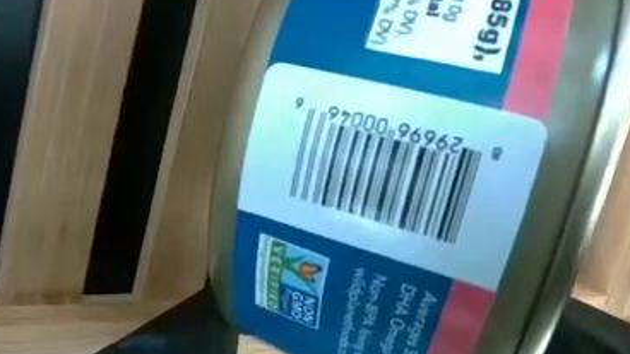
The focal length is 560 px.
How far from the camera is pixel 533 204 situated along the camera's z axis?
6.8 cm

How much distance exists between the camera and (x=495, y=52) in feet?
0.230

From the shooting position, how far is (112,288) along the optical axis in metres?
0.105

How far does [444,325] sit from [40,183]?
0.220ft

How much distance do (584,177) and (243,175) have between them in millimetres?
44

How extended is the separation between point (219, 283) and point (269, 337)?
1.2 cm

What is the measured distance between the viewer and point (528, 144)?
68mm

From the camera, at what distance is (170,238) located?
10.7 centimetres

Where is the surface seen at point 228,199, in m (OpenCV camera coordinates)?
(-0.013, 0.003, 0.081)

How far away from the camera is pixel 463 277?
0.072 meters

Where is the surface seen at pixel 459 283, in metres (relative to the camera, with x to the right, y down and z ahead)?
(0.019, 0.014, 0.072)

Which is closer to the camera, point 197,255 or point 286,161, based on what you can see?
point 286,161

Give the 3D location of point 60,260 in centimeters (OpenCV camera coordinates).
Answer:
(-4.4, 1.5, 9.4)

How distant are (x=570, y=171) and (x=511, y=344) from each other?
0.024 m

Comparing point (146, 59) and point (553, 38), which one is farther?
point (146, 59)

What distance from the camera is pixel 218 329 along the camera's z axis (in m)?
0.092

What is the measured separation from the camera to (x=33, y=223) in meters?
0.090

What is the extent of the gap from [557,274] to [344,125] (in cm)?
3.3

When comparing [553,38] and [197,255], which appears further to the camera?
[197,255]

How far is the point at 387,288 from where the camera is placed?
0.075 m
